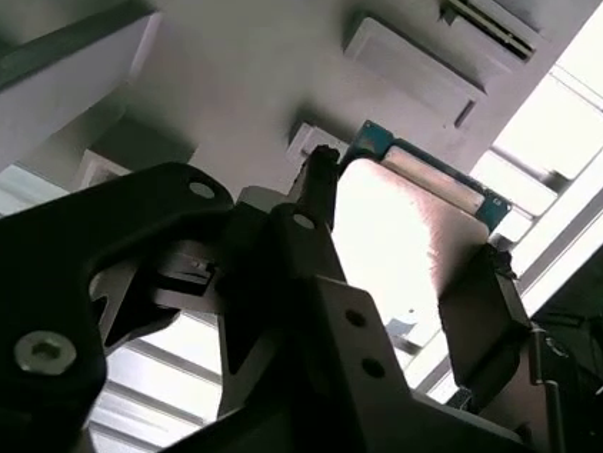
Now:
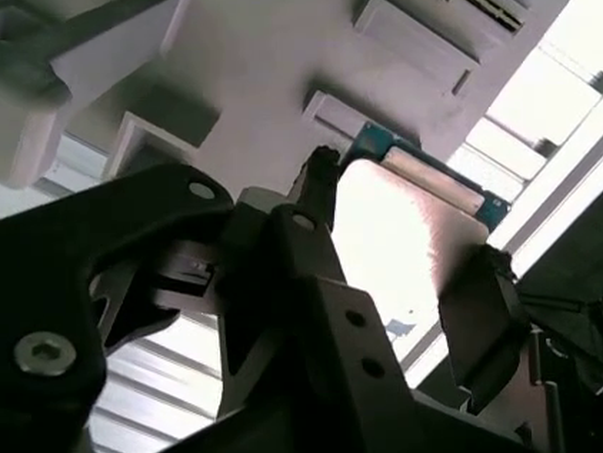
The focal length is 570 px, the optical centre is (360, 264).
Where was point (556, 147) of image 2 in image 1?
[568, 181]
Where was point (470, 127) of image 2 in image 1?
[474, 161]
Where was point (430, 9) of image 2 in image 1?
[430, 33]
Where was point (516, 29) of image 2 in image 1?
[527, 56]
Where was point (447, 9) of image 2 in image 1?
[450, 33]
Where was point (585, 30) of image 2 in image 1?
[601, 55]
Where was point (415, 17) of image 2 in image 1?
[412, 42]
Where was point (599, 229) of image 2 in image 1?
hidden
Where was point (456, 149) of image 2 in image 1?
hidden
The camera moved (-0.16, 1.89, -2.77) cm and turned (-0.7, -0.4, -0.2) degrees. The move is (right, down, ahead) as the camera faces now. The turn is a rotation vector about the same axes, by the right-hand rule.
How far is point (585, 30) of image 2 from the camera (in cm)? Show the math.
In image 1: (601, 55)
Lens distortion: small
With the camera's turn undone = (601, 55) rotated by (0.7, 0.4, 0.2) degrees = (608, 47)
Parallax in x = 608 - 585 = 23 px
Pixels from centre = 608 - 360 = 248 px
Depth = (focal length * move right - pixels from centre * move ahead) / parallax = (570 * (-0.16) - 248 * (-2.77)) / 23 = (-91.2 - (-686.96)) / 23 = 595.76 / 23 = 25.9 cm
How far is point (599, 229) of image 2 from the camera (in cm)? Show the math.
In image 1: hidden, so can't triangulate
Depth ~ 125.2 cm
